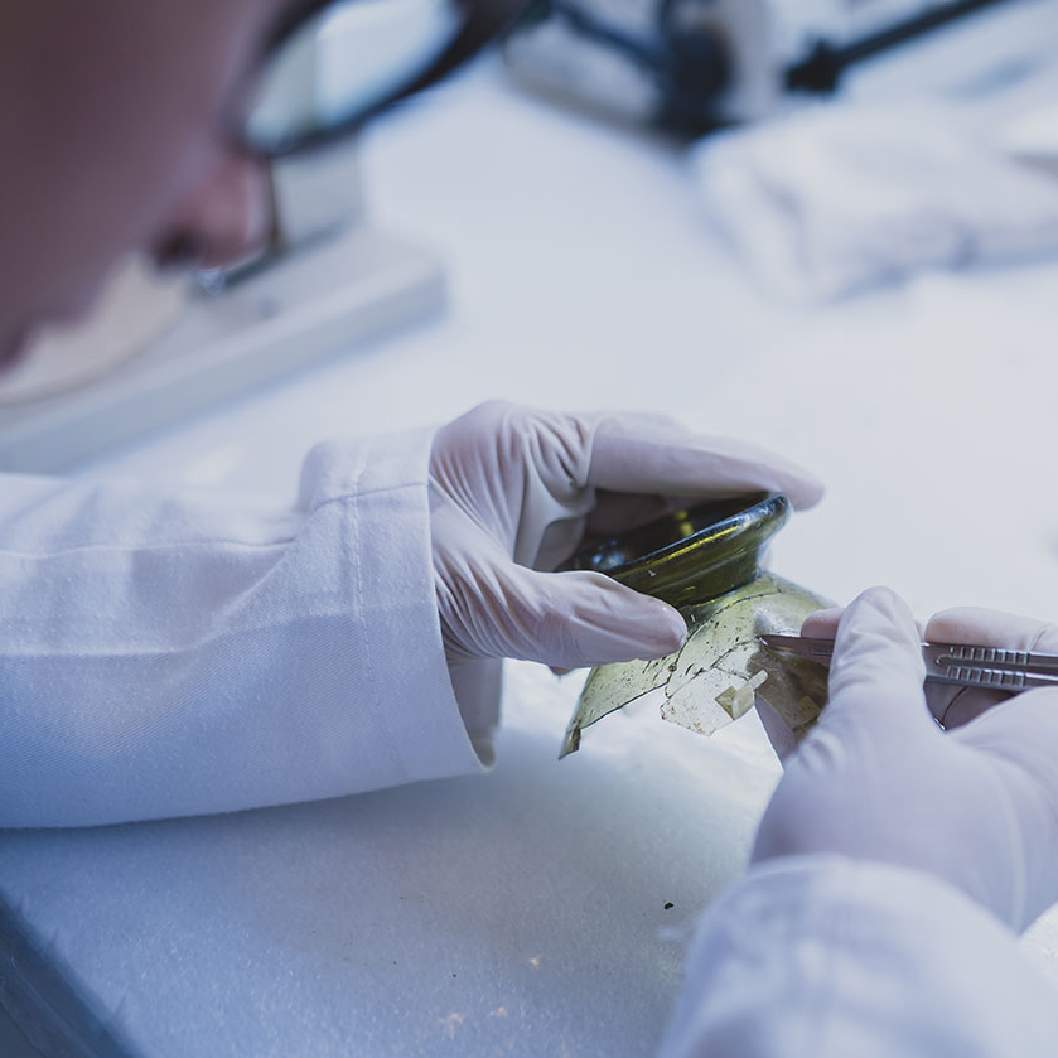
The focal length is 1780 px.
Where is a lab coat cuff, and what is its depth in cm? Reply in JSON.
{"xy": [405, 603], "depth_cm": 47.3}
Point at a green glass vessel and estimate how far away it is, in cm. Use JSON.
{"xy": [715, 621], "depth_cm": 48.5}
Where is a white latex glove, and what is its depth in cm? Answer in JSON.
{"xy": [541, 526], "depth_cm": 52.6}
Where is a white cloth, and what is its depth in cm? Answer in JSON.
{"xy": [885, 201], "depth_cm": 77.3}
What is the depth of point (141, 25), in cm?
29.4
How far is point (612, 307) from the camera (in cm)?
75.9
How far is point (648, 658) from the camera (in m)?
0.48
